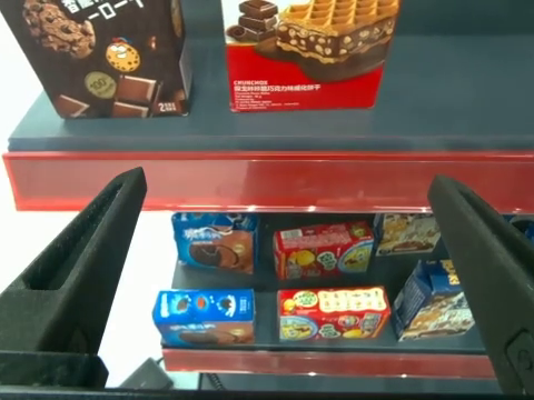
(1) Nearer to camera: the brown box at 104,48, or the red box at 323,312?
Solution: The brown box.
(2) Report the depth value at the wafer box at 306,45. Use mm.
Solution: 244 mm.
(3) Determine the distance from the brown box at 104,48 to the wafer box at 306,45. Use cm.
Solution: 14.1 cm.
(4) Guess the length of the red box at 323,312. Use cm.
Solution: 15.4 cm.
